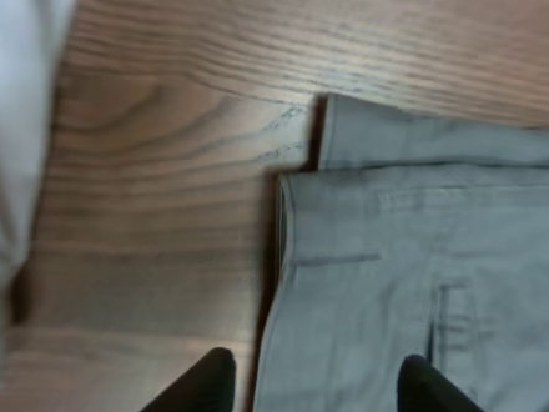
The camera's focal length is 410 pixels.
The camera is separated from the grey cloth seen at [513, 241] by 22.8 cm.
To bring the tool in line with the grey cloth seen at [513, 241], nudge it right.
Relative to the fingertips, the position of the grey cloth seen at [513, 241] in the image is higher.
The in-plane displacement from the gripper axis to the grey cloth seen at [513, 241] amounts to 11.0 cm right and 3.6 cm down.
